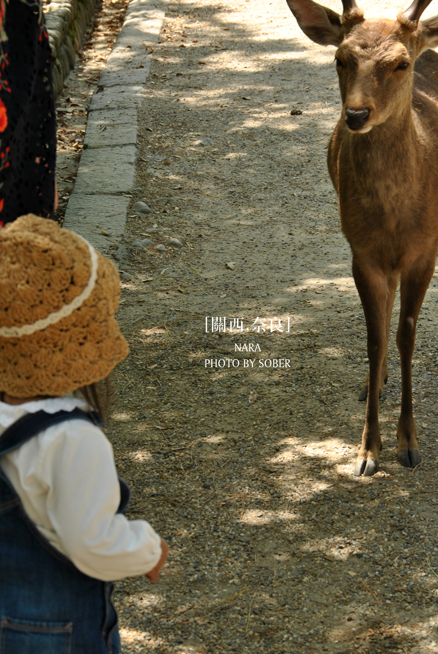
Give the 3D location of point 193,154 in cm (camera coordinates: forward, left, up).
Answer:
(616, 18, 123)

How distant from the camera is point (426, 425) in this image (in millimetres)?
3588

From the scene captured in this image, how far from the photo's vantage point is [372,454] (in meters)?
3.35

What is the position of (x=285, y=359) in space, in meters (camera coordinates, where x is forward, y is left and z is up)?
(4.03, -0.31, -0.15)

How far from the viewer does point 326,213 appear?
5396 millimetres

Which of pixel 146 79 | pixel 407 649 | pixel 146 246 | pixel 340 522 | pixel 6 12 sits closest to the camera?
pixel 6 12

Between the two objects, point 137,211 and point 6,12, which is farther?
point 137,211

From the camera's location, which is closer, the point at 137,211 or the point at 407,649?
the point at 407,649

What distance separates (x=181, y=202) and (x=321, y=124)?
1.67 metres

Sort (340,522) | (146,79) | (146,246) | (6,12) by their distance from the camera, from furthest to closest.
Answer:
(146,79) → (146,246) → (340,522) → (6,12)

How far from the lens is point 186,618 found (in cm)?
266

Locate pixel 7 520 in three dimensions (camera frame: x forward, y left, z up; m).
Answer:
(1.58, 0.38, -0.35)

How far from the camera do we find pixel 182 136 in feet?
21.1

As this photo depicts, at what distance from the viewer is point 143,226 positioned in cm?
522

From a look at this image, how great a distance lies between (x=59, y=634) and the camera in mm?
1583

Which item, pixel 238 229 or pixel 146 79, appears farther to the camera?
pixel 146 79

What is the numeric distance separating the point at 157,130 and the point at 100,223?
1.71 meters

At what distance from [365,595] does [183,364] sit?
1593mm

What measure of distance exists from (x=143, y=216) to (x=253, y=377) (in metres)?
1.78

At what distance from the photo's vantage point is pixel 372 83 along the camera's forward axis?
310 centimetres

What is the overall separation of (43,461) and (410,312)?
226 cm

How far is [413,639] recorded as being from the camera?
100 inches

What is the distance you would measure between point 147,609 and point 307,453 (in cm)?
101
